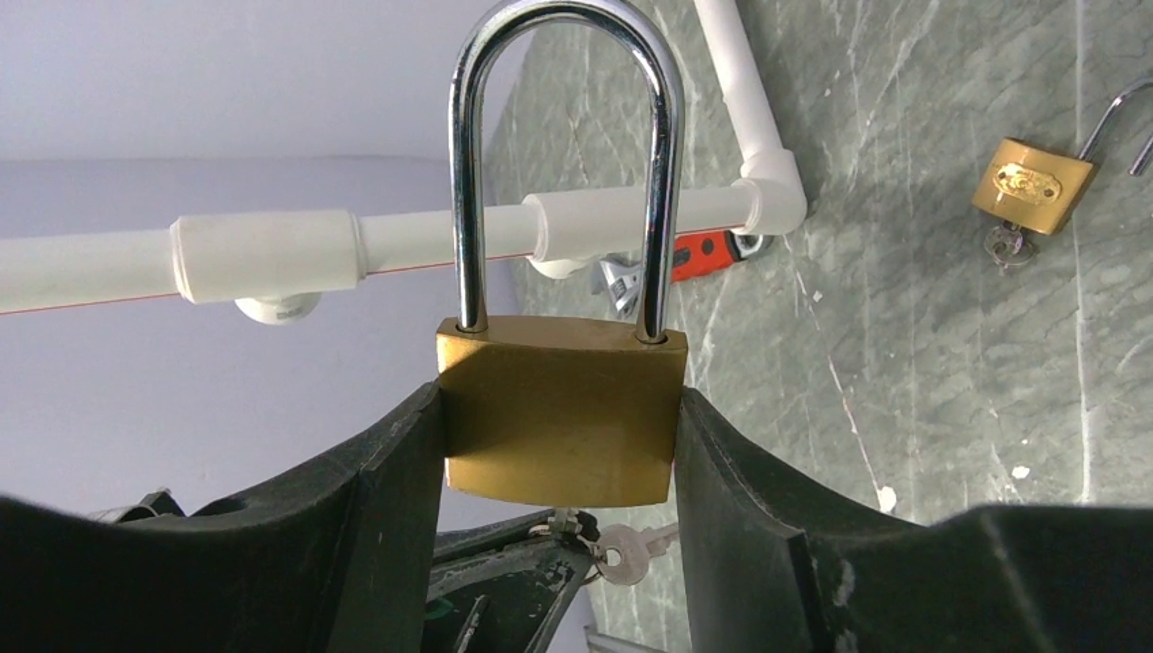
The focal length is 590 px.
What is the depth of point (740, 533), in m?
0.08
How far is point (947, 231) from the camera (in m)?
0.29
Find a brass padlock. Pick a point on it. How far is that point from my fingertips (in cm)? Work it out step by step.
Where the fingertips would meet: pixel (564, 398), depth: about 14.9 cm
Brass padlock: pixel (558, 384), depth: about 13.3 cm
Ahead = object depth - fingertip depth = 13.3 - 14.9 = -1.6 cm
Right of the fingertips: about -0.1 cm
Down from the fingertips: about -0.5 cm
Straight-line distance = sqrt(ahead^2 + right^2 + down^2) = sqrt((-1.6)^2 + (-0.1)^2 + (-0.5)^2) = 1.7 cm
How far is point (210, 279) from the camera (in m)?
0.22
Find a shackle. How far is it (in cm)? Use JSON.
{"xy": [1107, 116], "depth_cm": 22.6}
